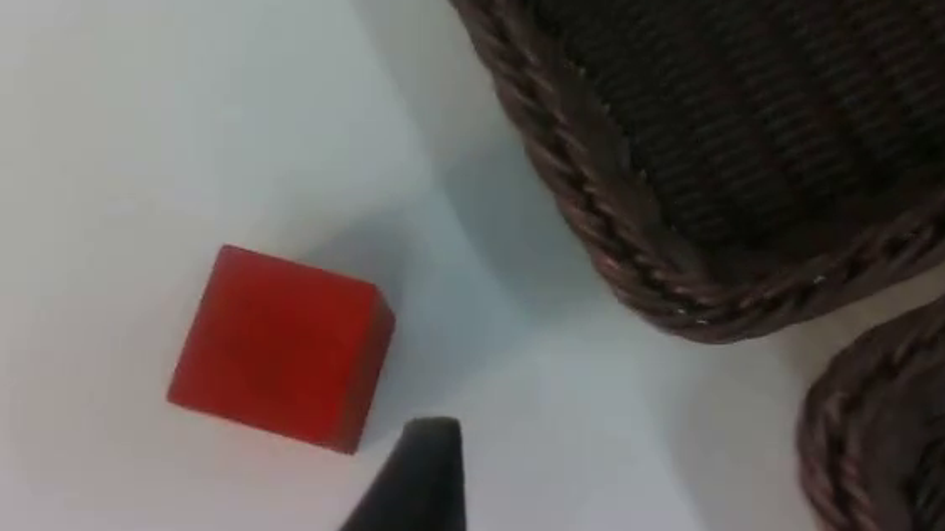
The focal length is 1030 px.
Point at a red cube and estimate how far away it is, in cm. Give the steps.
Position in the image: (284, 355)
Edge pixels: (262, 427), (307, 267)
Apparent span = √((307 − 262)² + (427 − 267)²) = 166 px
Real span ≈ 4.7 cm
Distance = focal length × real span / apparent span = 1030 × 4.7 / 166 = 29.2 cm
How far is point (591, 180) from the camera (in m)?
0.284
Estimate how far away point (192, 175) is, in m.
0.368
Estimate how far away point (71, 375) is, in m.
0.347
